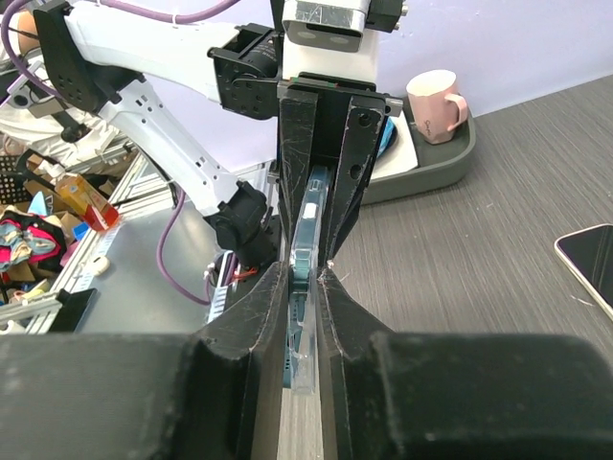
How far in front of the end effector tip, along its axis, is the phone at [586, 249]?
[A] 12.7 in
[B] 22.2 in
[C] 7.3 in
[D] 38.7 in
[C]

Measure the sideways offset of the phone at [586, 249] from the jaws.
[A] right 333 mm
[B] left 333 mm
[A]

